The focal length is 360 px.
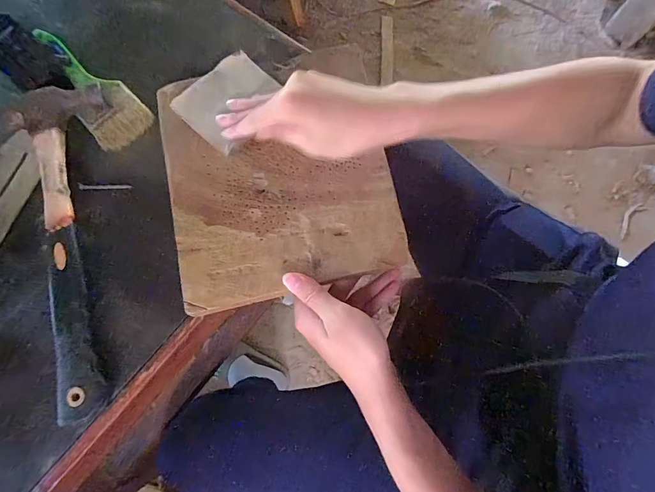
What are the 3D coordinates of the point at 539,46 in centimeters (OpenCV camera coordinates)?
(74.3, -69.8, 126.0)

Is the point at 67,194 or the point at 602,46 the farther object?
the point at 602,46

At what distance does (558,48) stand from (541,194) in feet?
1.754

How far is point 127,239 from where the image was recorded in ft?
1.212

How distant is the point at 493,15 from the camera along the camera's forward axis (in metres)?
1.297

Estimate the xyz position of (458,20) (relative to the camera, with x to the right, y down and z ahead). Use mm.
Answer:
(474, -815, 1296)

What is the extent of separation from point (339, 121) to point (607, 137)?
271mm

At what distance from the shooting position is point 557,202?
3.803 ft

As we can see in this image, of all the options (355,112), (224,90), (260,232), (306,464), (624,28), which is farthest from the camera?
(624,28)

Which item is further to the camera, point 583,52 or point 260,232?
point 583,52

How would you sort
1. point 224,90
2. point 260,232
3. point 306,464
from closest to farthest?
1. point 260,232
2. point 224,90
3. point 306,464

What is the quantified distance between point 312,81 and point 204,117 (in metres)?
0.130

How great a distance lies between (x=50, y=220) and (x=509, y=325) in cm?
49.2

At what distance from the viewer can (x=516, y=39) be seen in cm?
126.8

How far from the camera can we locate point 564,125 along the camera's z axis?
34.9cm

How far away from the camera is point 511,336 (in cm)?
40.6

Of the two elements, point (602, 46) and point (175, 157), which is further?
point (602, 46)

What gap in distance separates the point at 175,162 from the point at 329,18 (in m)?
1.163

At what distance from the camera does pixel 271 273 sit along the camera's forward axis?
0.340m

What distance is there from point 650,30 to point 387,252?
154.3 centimetres

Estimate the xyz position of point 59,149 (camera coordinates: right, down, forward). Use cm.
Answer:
(-26.9, -9.7, 36.0)

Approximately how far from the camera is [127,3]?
0.451m

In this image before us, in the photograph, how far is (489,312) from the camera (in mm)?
427
